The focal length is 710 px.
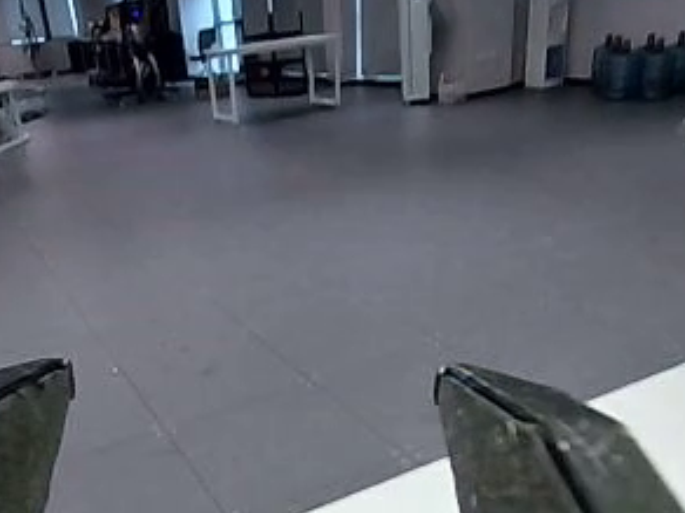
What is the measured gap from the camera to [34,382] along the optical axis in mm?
86

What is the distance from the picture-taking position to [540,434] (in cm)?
7.3

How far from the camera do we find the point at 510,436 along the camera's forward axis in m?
0.077

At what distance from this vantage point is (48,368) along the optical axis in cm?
9.2
